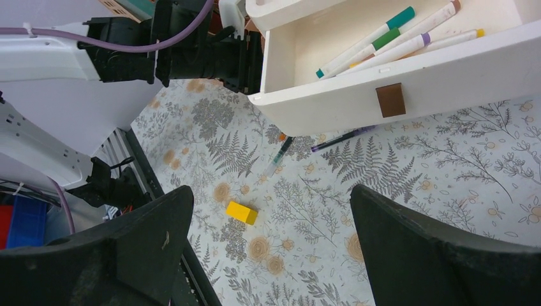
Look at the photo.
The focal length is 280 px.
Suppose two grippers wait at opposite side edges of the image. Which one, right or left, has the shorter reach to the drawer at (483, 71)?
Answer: right
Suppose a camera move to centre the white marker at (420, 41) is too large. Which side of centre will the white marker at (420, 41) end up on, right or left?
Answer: left
